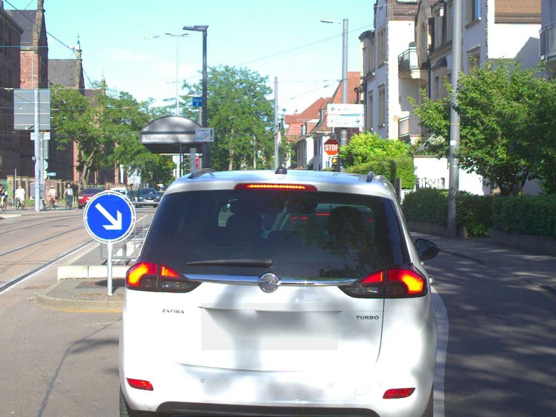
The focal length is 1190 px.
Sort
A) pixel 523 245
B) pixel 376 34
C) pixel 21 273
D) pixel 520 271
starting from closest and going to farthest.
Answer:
pixel 21 273 → pixel 520 271 → pixel 523 245 → pixel 376 34

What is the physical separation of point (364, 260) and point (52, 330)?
272 inches

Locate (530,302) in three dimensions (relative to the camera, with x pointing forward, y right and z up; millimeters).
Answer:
(16885, 3567, -1312)

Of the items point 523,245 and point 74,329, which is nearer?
point 74,329

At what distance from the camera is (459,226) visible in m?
34.7

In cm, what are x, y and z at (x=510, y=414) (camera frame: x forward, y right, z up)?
(842, 164, -144)

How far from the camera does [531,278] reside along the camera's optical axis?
21.2 meters

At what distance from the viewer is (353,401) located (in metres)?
6.13

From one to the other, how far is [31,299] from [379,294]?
34.4 ft

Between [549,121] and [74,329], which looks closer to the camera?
[74,329]

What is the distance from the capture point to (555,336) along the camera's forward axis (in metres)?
13.0

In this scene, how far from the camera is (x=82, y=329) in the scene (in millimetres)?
12745

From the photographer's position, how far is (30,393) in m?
8.85

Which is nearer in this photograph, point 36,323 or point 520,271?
point 36,323

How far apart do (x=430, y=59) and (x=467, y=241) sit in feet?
115

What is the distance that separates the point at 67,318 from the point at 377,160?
44667mm

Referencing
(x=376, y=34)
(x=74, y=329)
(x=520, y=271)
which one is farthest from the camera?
(x=376, y=34)

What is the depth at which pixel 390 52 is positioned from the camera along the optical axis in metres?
70.4

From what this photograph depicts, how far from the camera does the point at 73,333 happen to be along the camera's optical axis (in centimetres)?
1233

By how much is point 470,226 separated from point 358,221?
2879 centimetres

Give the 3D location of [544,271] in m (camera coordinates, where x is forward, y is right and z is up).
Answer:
(22.47, 5.00, -1.19)

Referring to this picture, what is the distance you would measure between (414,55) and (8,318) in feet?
177

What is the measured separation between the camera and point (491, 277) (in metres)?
21.1
